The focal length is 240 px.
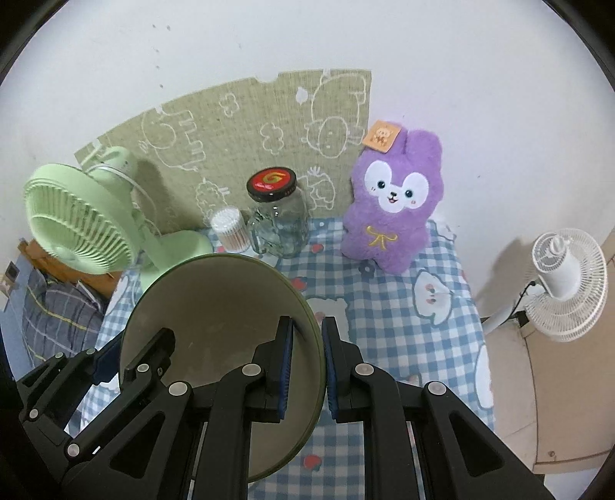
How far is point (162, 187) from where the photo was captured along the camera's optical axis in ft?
1.270

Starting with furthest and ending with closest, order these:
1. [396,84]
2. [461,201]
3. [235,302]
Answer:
[461,201]
[396,84]
[235,302]

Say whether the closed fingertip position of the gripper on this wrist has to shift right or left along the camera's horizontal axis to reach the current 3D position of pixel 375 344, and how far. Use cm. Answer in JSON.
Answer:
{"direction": "right", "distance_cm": 9.4}

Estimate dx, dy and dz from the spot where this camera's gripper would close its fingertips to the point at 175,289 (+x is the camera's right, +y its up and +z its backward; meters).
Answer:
(-0.087, 0.020, -0.010)

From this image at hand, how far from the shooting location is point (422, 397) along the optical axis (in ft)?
0.217

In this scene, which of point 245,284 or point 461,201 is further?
point 461,201

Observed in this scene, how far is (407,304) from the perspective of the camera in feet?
1.086

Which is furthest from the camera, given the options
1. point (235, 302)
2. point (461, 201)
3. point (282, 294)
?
point (461, 201)

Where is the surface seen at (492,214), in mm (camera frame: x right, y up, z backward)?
(419, 111, -403)

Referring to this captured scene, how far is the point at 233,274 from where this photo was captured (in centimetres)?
14.0

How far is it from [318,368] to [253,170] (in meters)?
0.353

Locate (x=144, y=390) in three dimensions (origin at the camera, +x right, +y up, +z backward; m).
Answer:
(-0.073, -0.057, -0.077)

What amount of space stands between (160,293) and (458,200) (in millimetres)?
495

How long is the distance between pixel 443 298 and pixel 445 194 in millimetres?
203

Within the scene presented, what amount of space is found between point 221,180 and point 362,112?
260mm

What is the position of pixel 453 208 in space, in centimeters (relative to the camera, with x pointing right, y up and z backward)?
(30.1, 11.4, -40.6)

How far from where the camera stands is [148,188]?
385 millimetres

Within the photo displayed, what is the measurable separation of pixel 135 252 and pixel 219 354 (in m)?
0.203

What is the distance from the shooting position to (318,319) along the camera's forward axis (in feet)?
1.109

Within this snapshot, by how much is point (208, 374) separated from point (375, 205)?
0.279m

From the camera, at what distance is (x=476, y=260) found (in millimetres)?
535

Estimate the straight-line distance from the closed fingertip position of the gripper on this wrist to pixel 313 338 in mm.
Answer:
26

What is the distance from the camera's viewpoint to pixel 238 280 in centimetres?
14.2

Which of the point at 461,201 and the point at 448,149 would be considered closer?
the point at 448,149

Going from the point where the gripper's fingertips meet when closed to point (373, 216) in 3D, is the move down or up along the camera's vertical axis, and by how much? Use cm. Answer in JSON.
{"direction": "up", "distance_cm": 10.2}

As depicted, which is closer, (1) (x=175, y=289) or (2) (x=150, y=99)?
(1) (x=175, y=289)

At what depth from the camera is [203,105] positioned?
10.61 inches
